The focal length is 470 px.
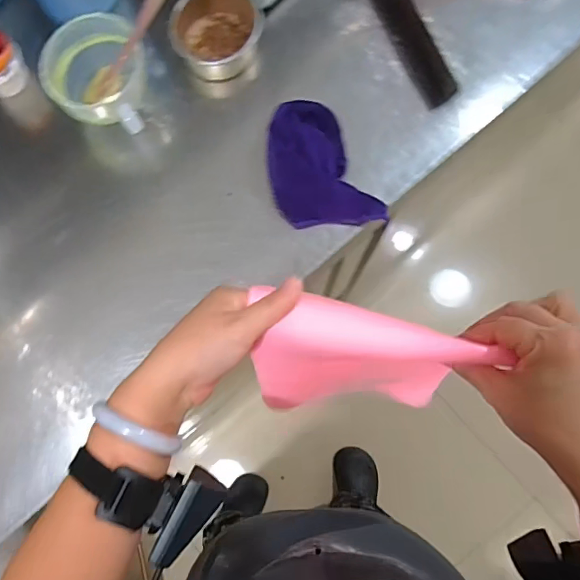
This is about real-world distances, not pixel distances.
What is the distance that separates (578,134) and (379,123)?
134.8cm

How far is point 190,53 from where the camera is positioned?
0.67 meters

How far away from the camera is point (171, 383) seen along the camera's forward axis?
0.946 ft

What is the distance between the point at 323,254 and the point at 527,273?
147.9 centimetres

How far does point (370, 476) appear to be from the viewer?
1294 mm

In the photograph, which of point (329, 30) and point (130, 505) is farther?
point (329, 30)

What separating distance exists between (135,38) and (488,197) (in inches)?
61.20

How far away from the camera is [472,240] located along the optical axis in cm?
197.4

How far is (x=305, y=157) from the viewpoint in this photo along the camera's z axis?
1.946ft

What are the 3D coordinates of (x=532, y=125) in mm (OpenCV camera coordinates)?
(766, -511, 1731)

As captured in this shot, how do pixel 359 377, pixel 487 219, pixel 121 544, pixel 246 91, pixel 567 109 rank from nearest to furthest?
pixel 121 544
pixel 359 377
pixel 246 91
pixel 567 109
pixel 487 219

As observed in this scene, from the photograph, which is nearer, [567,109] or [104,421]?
[104,421]

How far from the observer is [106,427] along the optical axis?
0.927 ft

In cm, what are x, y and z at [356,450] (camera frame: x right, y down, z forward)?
(18.2, 46.0, 131.0)

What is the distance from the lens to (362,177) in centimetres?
62.6

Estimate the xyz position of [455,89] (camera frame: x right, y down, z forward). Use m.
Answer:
(0.197, -0.241, 0.654)

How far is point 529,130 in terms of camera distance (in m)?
1.74

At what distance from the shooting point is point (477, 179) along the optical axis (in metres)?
1.86

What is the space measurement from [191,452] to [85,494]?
1061 millimetres

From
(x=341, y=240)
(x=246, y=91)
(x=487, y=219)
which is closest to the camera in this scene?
(x=341, y=240)

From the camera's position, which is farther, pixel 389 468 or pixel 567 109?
pixel 567 109

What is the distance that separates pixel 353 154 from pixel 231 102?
0.19 m

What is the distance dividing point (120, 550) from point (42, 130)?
0.62 meters
